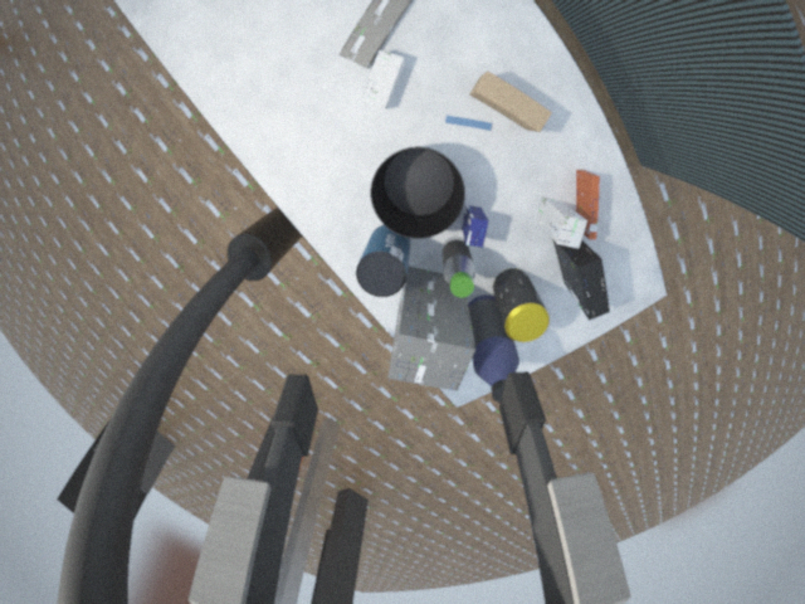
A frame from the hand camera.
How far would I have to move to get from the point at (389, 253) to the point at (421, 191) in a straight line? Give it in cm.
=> 13.1 cm
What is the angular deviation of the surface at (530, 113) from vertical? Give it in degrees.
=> 89°
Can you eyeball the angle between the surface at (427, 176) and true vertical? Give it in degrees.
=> 90°
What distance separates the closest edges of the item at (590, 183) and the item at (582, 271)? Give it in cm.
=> 0.8 cm
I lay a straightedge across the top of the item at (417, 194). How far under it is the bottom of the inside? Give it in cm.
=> 8.2 cm
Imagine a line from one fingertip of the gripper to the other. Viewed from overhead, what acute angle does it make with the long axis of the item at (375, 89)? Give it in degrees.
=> 69°
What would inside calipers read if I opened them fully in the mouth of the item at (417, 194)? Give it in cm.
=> 11.6 cm
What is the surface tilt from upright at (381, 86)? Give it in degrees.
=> 90°
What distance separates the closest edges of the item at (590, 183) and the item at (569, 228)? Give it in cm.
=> 2.7 cm
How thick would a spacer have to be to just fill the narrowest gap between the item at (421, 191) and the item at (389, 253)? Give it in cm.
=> 1.5 cm
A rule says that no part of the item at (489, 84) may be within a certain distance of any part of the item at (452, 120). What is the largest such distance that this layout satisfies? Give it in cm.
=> 1.9 cm
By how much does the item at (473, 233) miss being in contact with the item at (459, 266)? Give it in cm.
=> 1.3 cm
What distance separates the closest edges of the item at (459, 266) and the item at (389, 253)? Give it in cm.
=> 4.9 cm
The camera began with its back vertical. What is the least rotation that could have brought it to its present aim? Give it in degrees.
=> 59°
